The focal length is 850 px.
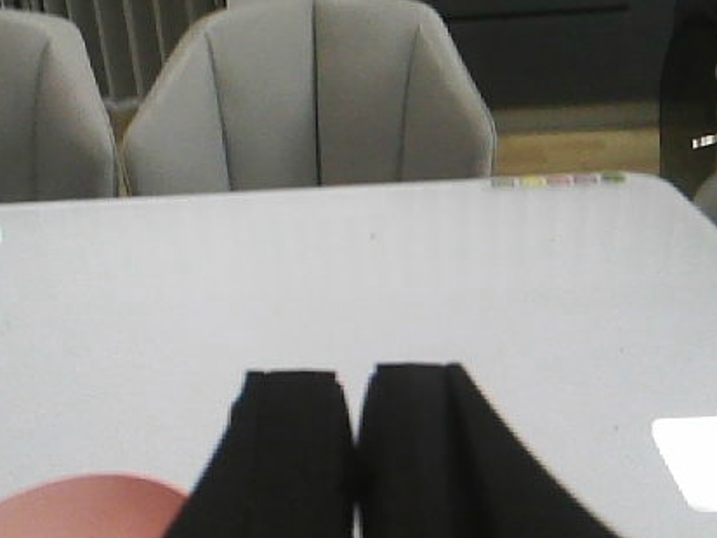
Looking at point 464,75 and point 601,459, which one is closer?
point 601,459

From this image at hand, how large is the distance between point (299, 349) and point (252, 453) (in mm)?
518

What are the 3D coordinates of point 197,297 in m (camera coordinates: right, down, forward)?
(-0.130, 0.023, 0.687)

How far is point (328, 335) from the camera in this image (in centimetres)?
62.3

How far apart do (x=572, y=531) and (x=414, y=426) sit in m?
0.028

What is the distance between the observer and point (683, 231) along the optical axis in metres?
0.755

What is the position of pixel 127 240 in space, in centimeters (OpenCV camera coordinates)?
(-21.6, -2.7, 79.6)

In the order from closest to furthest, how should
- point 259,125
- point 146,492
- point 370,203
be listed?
1. point 146,492
2. point 370,203
3. point 259,125

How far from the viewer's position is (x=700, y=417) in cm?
52.2

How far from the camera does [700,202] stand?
2.624ft

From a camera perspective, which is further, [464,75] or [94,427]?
[464,75]

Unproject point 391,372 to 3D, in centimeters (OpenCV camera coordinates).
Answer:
(0.4, 1.4, 11.6)

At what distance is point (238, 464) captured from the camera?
0.091 metres

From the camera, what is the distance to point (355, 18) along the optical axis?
1135 millimetres

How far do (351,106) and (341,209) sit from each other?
0.344 m

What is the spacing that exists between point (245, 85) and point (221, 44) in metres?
0.065

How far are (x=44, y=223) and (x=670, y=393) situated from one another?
59.7 cm

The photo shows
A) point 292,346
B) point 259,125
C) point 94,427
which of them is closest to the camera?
point 94,427

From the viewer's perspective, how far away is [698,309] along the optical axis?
2.084 ft

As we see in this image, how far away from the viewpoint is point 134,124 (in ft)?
3.528

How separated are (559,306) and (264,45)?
0.655 metres

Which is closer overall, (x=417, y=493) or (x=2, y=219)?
(x=417, y=493)

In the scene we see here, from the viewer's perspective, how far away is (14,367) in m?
0.606
